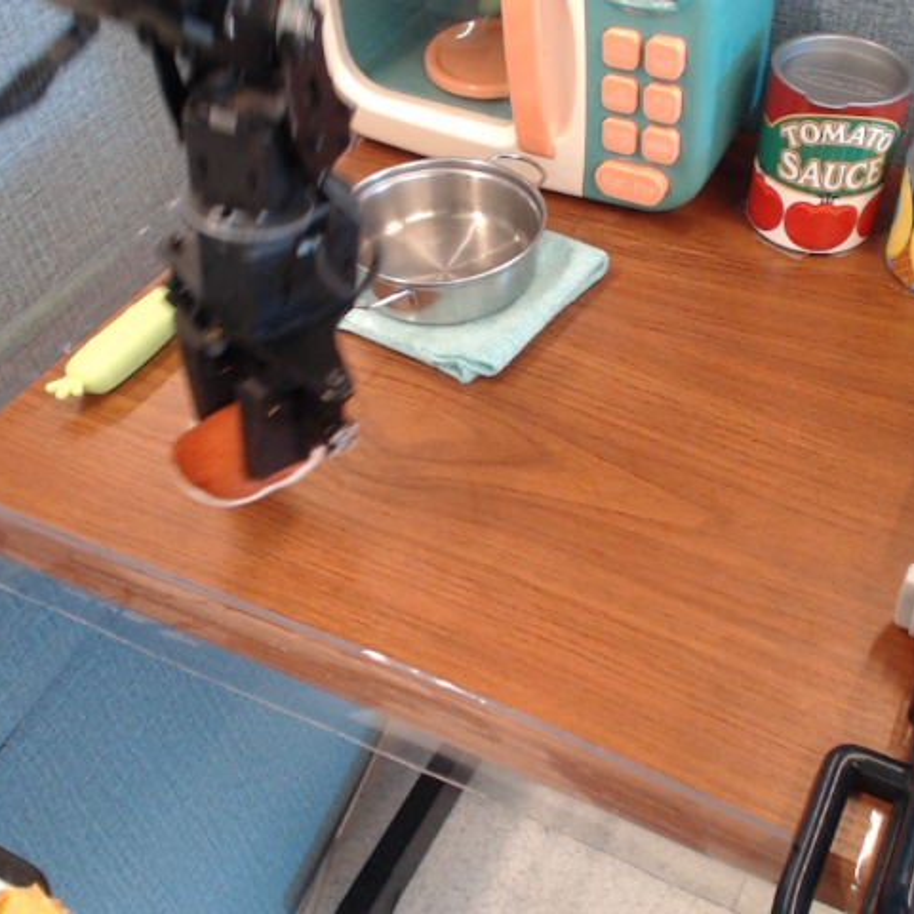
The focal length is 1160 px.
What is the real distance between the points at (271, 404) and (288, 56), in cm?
11.8
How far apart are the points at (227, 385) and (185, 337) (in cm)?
2.6
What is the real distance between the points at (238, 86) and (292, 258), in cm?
5.5
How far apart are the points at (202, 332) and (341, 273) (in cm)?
5.8
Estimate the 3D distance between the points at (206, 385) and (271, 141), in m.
0.115
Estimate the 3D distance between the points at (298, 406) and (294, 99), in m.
0.107
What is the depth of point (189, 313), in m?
0.413
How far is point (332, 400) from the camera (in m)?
0.373
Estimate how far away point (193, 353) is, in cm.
41.0
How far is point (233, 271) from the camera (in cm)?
36.8
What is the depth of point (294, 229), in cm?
36.1
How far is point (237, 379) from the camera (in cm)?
43.0
